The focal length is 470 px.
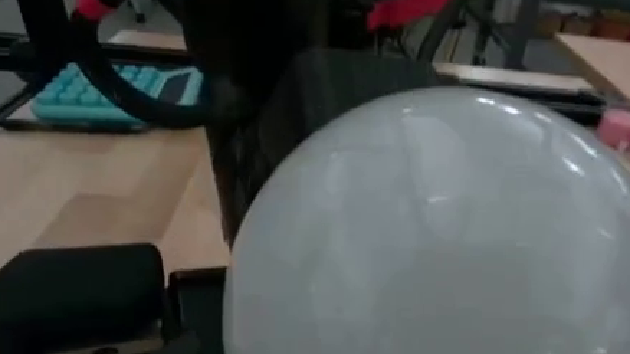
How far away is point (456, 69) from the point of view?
68.6 centimetres

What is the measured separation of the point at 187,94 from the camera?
0.531 metres

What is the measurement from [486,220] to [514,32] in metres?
2.310

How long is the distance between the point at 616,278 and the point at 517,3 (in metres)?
2.420

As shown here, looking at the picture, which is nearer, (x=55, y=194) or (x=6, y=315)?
(x=6, y=315)

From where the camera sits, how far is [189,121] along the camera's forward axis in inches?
8.14

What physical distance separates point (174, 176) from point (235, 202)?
286 mm

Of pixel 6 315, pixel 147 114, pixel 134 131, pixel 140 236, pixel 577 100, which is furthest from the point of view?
pixel 577 100

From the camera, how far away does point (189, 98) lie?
0.521 meters

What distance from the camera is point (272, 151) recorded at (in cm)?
15.0

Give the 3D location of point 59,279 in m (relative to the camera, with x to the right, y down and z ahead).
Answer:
(-0.064, 0.026, 0.124)

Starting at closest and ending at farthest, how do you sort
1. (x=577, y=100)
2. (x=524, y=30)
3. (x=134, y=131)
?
(x=134, y=131), (x=577, y=100), (x=524, y=30)

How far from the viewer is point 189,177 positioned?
1.447 ft

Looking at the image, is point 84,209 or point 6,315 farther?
point 84,209

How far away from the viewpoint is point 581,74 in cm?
80.0

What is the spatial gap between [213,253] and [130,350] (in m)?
0.220

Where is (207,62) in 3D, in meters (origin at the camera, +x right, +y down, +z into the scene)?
(-0.041, -0.044, 0.193)

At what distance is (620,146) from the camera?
0.525 metres

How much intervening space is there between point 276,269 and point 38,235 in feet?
1.213

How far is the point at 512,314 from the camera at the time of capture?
2.01 inches

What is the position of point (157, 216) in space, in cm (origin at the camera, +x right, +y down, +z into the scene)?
(-12.5, 3.2, 39.1)
